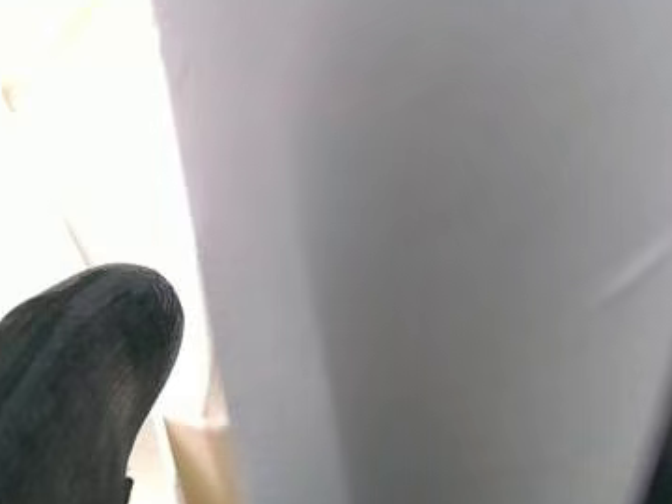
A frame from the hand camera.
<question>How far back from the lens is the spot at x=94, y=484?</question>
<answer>Approximately 7.5 cm</answer>
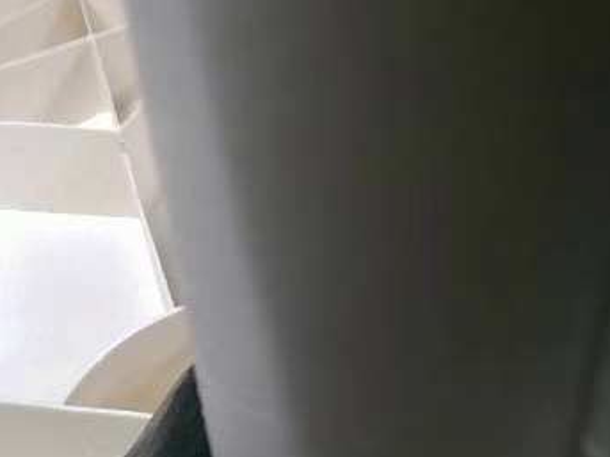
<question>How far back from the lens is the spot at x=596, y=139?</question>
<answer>Approximately 4.0 cm</answer>
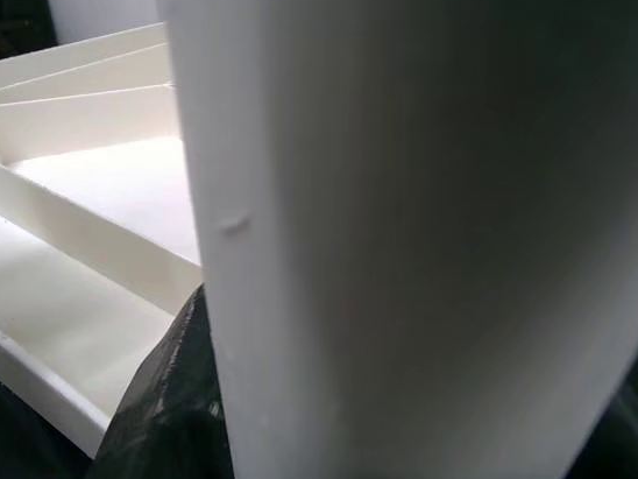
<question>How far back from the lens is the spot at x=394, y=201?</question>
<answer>Approximately 4.8 cm</answer>
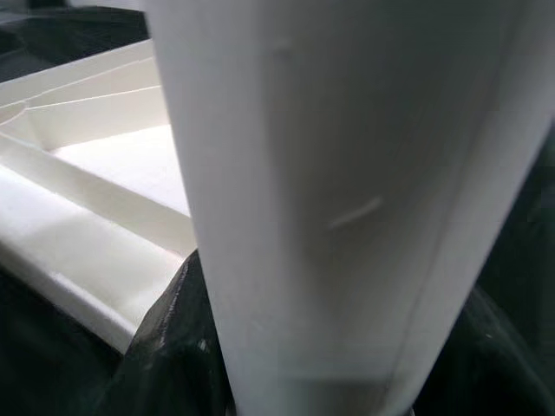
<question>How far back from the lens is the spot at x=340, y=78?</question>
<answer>Approximately 4.2 cm</answer>
